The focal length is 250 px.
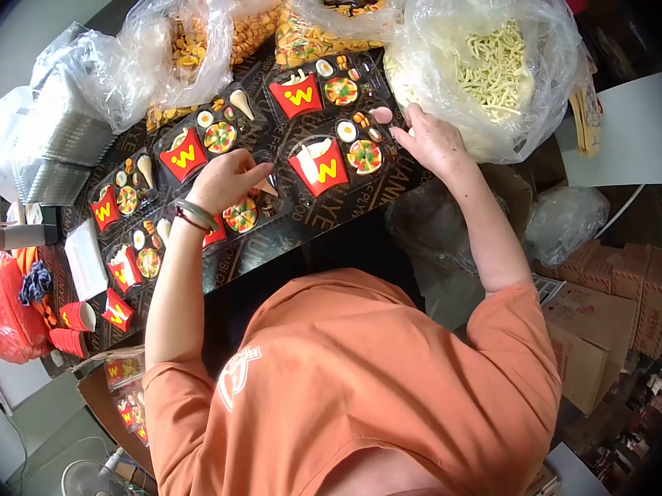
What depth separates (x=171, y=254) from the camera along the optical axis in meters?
0.252

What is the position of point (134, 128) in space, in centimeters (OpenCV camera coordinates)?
(-40.7, -25.7, 36.8)

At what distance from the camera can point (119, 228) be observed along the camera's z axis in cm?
38.1

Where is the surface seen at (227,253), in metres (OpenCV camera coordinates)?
(-0.173, 0.008, 0.399)

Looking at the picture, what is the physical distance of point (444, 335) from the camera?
0.833 ft

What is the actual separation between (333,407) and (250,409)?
0.072 meters

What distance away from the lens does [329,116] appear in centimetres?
38.4

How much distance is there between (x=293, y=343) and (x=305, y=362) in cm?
2.6

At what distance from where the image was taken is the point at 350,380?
0.653 feet

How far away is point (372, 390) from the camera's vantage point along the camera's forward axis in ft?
0.608

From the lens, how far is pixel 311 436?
157 mm

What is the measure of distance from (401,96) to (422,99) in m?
0.040

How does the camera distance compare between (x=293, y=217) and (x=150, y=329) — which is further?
(x=293, y=217)

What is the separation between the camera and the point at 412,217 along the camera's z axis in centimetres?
78.5

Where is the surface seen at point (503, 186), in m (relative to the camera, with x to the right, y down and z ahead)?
(0.619, -0.220, 0.733)

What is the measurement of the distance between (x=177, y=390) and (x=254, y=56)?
556 millimetres

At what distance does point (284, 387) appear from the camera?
205 millimetres

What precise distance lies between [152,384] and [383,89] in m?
0.564

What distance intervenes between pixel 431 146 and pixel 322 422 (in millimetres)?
329

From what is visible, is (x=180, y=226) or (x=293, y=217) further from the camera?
(x=293, y=217)
